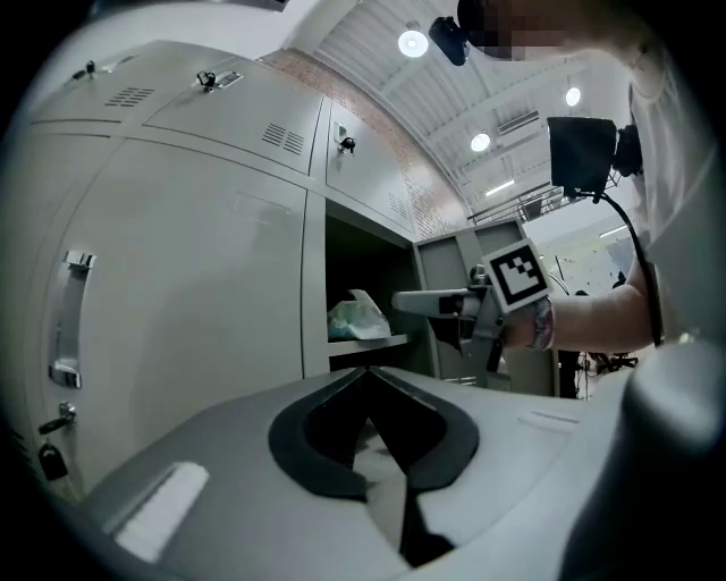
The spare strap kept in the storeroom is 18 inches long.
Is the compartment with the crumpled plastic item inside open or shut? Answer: Open
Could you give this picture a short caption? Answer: Gripper view of metal lockers
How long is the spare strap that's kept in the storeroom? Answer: The spare strap is 18 inches long.
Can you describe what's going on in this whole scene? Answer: A fisheye view from a gripper shows a bank of pale grey metal lockers, with one compartment open and a crumpled plastic item inside. On the right, a person's arm reaches in beside a device bearing a square black-and-white marker. Behind them are a brick wall and a high ceiling with bright lights.
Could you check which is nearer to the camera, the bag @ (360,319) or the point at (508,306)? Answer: point at (508,306)
